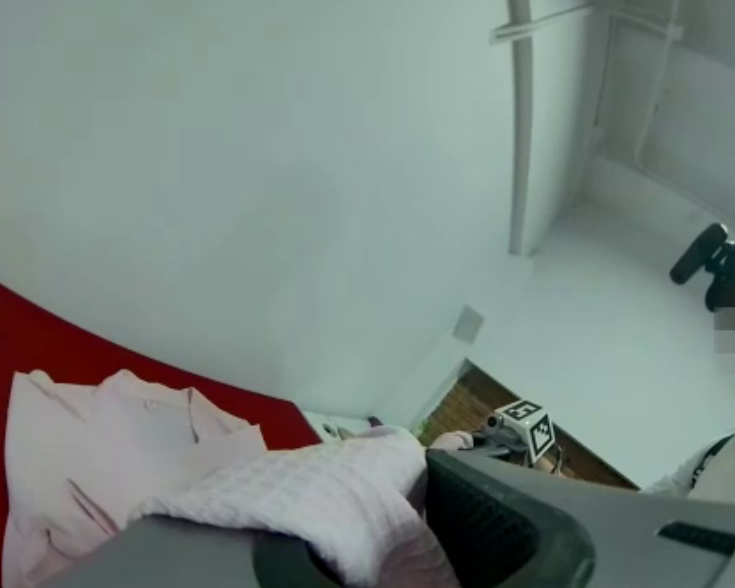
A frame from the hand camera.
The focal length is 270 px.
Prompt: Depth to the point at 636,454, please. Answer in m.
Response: 0.846 m.

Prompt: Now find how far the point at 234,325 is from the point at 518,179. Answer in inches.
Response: 50.9 in.

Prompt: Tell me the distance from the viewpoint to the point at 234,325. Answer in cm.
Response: 61.1 cm.

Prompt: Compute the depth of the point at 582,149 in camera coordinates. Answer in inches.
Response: 52.3 in.

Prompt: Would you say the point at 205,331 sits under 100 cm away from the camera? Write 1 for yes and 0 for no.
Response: 1

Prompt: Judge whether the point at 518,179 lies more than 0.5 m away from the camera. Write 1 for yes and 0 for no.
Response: 1

